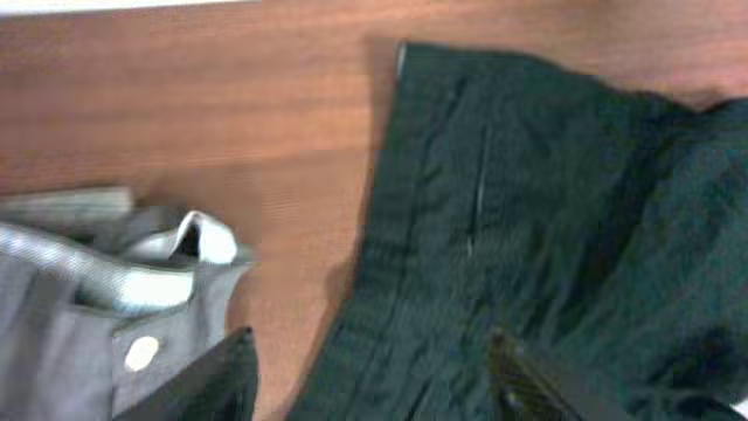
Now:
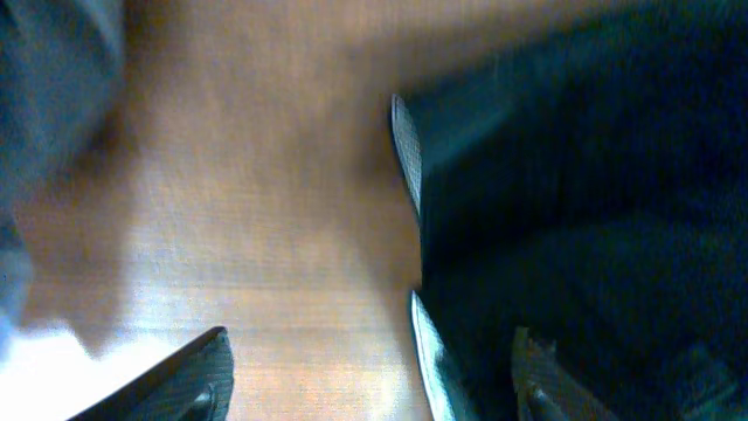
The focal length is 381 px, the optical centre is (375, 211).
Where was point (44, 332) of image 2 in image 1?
out of view
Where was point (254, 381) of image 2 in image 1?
out of view
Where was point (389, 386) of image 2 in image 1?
out of view
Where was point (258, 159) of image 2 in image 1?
[286, 383]
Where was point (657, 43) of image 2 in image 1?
[446, 279]
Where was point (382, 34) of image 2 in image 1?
[326, 315]
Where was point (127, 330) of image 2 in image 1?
out of view
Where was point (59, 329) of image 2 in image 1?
out of view
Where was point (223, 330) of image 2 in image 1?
on the gripper
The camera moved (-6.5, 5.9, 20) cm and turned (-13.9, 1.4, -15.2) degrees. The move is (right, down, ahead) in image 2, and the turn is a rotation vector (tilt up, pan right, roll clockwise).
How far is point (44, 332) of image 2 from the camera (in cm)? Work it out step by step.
In image 1: out of view, so can't triangulate
Depth ≈ 14.1 cm
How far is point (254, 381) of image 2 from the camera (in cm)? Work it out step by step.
In image 1: out of view, so can't triangulate
Depth ≈ 15.9 cm
